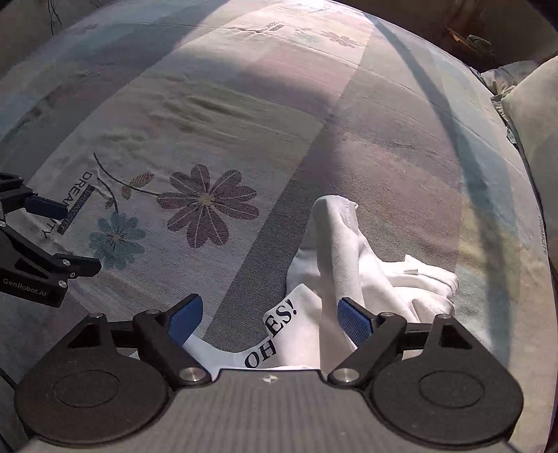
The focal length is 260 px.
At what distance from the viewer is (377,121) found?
0.36m

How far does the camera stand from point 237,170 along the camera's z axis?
28.9 centimetres

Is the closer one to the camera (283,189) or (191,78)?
(283,189)

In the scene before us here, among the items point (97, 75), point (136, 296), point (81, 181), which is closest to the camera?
point (136, 296)

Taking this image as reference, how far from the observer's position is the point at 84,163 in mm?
270

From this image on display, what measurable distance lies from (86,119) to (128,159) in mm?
146

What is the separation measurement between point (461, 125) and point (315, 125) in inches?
14.96

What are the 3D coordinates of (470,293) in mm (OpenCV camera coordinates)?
(257, 73, 254)

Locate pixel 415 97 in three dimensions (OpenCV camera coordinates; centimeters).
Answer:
(30.4, -29.2, 42.1)

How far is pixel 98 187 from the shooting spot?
0.855 feet

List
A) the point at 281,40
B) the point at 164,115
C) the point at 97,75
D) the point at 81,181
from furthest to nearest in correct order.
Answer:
the point at 281,40 > the point at 97,75 > the point at 164,115 > the point at 81,181

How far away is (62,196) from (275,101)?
32.4 centimetres

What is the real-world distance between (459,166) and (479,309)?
0.24m

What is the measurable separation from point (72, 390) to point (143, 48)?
0.62 m

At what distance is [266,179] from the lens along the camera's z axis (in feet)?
0.94

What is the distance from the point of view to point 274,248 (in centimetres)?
25.3

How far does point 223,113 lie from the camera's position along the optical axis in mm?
326

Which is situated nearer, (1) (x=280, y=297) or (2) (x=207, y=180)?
(1) (x=280, y=297)

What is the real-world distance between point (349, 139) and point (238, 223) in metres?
0.20

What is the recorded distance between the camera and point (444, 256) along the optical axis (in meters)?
0.27

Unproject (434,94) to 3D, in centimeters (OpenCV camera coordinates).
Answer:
(39.1, -33.8, 45.4)

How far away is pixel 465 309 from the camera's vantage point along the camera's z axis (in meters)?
0.24
